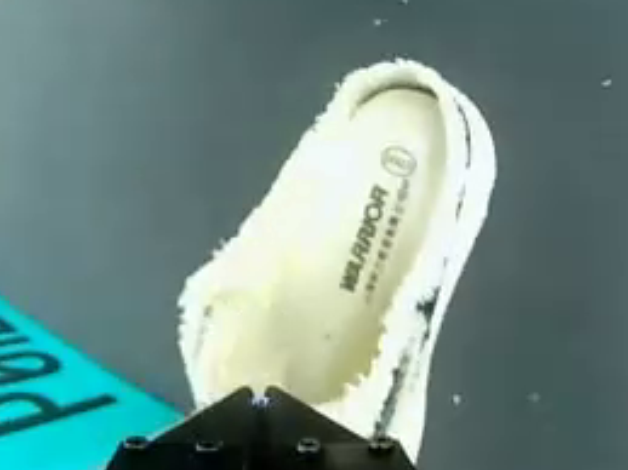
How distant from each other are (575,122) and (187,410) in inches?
11.44

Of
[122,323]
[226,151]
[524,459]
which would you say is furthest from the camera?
[122,323]

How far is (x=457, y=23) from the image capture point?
0.229 m

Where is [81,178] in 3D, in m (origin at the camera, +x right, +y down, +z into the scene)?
(-0.183, -0.044, 0.374)

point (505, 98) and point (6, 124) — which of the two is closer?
point (505, 98)

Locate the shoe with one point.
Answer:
(352, 253)

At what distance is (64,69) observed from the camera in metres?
0.387

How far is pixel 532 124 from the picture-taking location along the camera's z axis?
8.49 inches

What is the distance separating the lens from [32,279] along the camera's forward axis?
1.375ft

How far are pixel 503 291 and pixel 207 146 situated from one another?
0.629ft

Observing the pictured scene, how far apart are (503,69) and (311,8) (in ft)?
0.371

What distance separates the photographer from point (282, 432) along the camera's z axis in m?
0.093

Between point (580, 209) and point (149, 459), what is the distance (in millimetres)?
200

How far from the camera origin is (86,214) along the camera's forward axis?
14.62 inches

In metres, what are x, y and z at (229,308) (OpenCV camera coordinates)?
(-0.031, 0.028, 0.187)

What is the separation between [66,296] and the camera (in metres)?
0.390

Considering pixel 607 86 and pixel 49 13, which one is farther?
pixel 49 13

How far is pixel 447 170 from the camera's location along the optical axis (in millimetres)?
184
